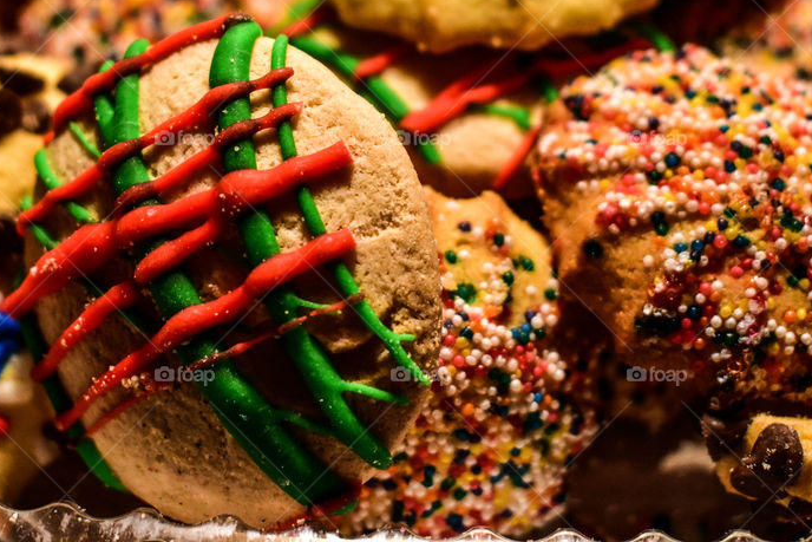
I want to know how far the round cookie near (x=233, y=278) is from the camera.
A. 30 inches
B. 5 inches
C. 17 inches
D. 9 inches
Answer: B.
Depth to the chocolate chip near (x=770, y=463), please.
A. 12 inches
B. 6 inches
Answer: B.
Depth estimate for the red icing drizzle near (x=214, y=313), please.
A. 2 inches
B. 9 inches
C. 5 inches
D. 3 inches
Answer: C.
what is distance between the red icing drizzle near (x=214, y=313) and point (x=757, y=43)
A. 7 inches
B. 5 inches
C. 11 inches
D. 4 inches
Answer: D.
